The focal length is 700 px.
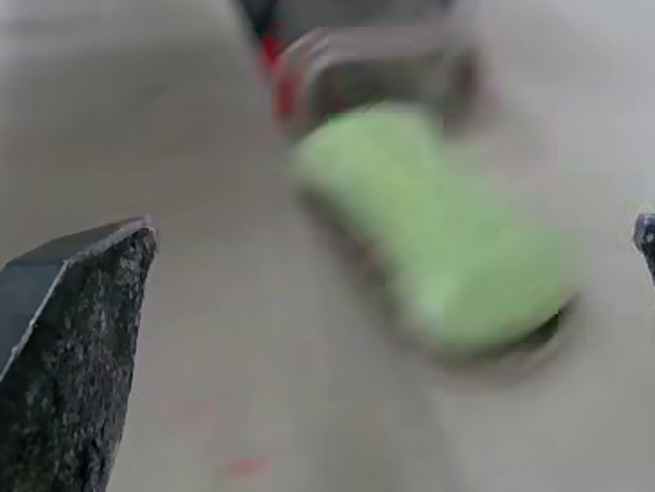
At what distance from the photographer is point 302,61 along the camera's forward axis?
0.734 ft

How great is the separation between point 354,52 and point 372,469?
12.7 cm

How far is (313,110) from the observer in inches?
8.91

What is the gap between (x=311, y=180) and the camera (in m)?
0.221

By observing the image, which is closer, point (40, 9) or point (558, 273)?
point (558, 273)

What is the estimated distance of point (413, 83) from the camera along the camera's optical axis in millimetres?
231

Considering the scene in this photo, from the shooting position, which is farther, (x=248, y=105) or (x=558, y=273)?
(x=248, y=105)

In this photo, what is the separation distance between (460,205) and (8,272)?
141 mm

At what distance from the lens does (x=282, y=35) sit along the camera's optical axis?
0.792 ft

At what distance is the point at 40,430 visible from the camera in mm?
67

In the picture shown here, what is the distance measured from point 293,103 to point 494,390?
110 mm

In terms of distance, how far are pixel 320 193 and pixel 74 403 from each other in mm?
154

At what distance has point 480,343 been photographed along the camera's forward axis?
0.591ft

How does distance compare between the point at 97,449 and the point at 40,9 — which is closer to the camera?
the point at 97,449

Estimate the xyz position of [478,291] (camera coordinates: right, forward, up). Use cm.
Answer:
(3.8, 17.9, -1.1)

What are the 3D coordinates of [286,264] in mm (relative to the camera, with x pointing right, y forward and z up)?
(-12, 211, -5)

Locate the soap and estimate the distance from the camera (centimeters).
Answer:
[438, 236], 18.7 centimeters

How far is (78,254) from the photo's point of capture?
78 mm
